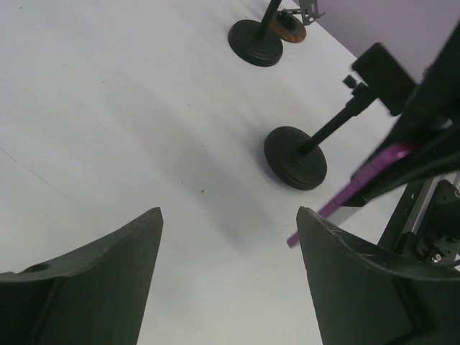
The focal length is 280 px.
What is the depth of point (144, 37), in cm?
47.3
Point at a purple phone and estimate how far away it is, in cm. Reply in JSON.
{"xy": [397, 151], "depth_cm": 16.8}
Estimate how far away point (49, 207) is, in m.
0.32
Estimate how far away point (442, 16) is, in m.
0.57
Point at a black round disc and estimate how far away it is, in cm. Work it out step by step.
Pixel: (302, 172)
Edges: (270, 133), (320, 183)
Apparent size = sqrt((320 - 270)^2 + (183 - 133)^2) = 71 px
Physical size: about 11.1 cm
Distance from the camera = focal length * physical size / apparent size = 280 * 11.1 / 71 = 43.8 cm
